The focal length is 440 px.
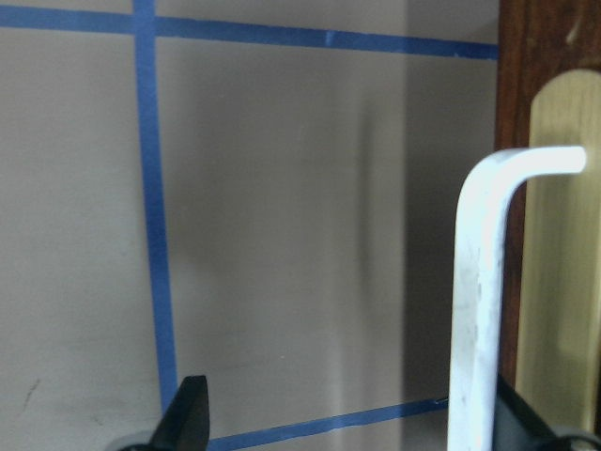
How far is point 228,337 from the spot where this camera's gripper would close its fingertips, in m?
0.114

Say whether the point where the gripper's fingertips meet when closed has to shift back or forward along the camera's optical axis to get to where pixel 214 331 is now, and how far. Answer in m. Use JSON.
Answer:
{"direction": "forward", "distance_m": 0.096}

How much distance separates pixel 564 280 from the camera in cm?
14.3

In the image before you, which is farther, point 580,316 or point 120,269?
point 120,269

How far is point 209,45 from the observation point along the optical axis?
0.767ft

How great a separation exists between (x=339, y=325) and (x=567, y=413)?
0.151m

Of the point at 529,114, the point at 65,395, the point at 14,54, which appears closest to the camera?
the point at 529,114

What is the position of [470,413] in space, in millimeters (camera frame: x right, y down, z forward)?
(51, 56, 131)

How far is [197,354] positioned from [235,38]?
0.592 feet

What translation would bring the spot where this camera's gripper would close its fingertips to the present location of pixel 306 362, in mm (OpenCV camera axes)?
(-10, 28, 116)

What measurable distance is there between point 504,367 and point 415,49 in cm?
19.0

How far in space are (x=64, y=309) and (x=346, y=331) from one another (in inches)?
6.47

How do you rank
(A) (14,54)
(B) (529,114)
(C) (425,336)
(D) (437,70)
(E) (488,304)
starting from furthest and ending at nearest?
(C) (425,336)
(D) (437,70)
(A) (14,54)
(B) (529,114)
(E) (488,304)

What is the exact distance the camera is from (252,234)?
0.837 feet

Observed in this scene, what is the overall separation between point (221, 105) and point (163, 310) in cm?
11.9

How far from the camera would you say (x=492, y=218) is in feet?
0.431

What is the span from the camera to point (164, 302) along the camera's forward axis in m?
0.246

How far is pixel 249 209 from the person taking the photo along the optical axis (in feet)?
0.829

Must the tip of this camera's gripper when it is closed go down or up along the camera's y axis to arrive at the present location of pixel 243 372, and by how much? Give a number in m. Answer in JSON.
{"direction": "down", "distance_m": 0.031}

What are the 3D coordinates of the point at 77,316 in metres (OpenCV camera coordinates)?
(-0.121, 0.048, 0.233)

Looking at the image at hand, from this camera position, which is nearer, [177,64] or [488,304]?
[488,304]

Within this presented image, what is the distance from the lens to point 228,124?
0.795ft

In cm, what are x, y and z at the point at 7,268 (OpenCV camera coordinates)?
(-15.0, 2.1, 22.1)

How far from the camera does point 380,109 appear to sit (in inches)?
10.53

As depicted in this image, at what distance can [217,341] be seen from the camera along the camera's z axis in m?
0.258

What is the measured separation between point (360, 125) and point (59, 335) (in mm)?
206

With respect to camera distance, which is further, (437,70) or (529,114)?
(437,70)
